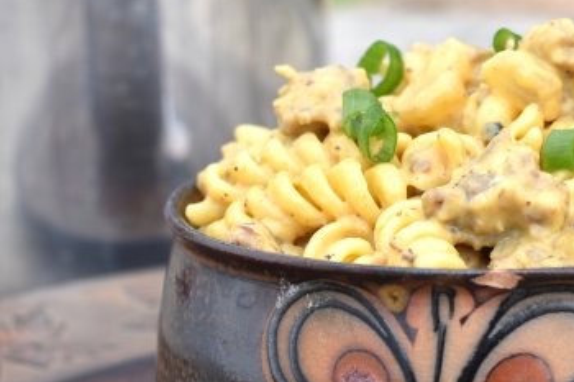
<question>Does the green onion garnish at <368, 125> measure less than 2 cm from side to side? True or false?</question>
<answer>true</answer>
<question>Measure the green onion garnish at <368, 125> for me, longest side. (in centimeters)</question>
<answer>1.5</answer>
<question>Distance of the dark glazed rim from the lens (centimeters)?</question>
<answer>42.1</answer>
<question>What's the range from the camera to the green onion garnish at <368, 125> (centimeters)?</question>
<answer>45.5</answer>
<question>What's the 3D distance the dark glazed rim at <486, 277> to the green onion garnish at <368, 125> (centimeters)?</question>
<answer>4.8</answer>
